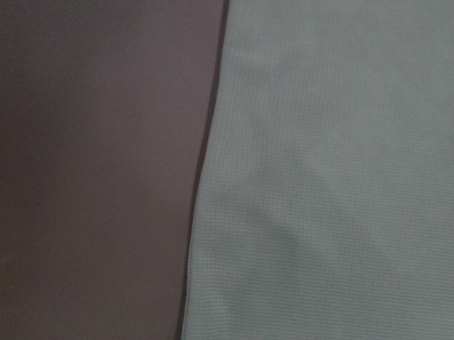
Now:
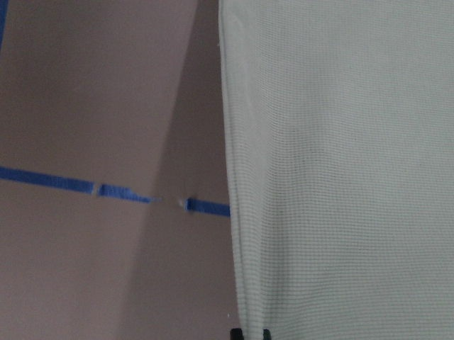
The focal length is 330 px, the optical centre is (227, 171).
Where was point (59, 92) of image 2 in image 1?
out of view
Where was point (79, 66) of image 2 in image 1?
[9, 224]
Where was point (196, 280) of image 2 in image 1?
out of view
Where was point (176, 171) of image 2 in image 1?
out of view
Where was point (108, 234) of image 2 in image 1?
out of view
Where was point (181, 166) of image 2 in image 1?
out of view
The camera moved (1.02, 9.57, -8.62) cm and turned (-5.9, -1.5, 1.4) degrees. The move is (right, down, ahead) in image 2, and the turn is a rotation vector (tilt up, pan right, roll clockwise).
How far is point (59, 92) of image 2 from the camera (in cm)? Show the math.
Match in image 1: out of view, so can't triangulate
Depth by eye: about 26.0 cm
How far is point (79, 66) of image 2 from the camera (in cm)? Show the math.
Match in image 1: (9, 224)
Lens distortion: small
Corrected for the turn = (9, 224) rotated by (5.9, 1.5, -1.4) degrees = (25, 194)
Shift in y = 194 - 66 = 128 px
Pixels from centre = 194 - 171 = 23 px
Depth = (focal length * move down - pixels from centre * move ahead) / shift = (330 * 9.57 - 23 * (-8.62)) / 128 = (3158.1 - (-198.26)) / 128 = 3356.36 / 128 = 26.2 cm
